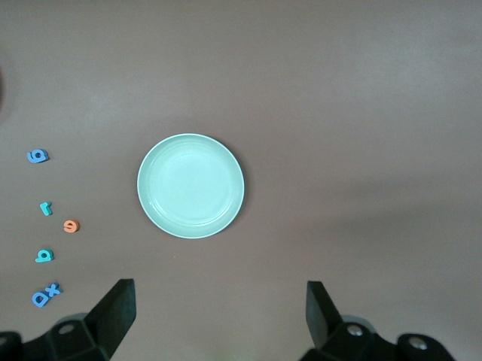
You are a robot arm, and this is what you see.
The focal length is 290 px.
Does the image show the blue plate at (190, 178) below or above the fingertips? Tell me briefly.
The blue plate at (190, 178) appears above the fingertips in the image.
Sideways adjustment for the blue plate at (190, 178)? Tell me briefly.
Something like 8.6 cm left.
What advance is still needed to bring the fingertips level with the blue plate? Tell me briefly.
About 40.1 cm.
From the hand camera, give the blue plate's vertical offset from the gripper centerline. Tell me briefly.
Approximately 2.0 cm up.
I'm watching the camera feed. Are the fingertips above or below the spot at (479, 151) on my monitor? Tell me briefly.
In the image, the fingertips are below the spot at (479, 151).
